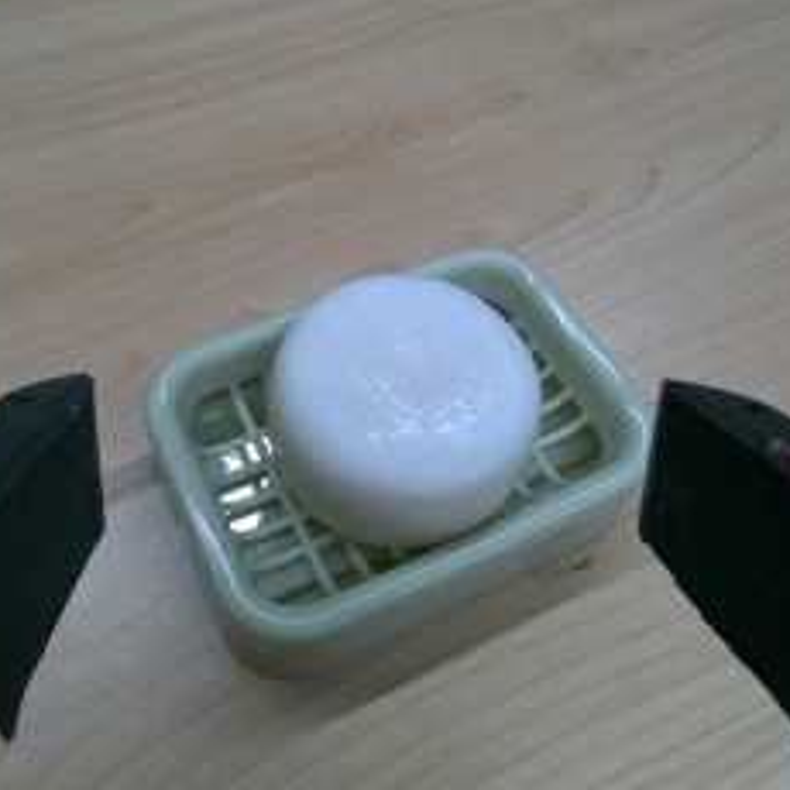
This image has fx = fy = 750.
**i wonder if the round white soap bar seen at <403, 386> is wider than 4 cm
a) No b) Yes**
b)

